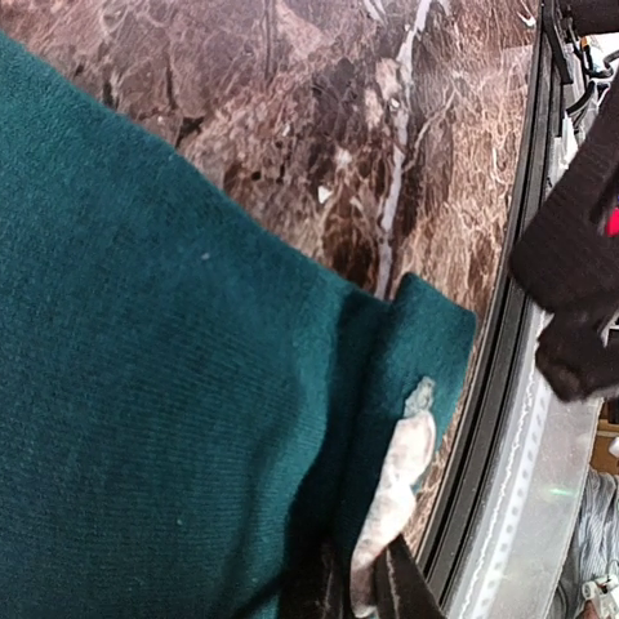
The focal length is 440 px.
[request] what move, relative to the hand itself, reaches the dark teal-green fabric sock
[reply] left: 2.7 cm; up: 4.9 cm; back: 1.2 cm
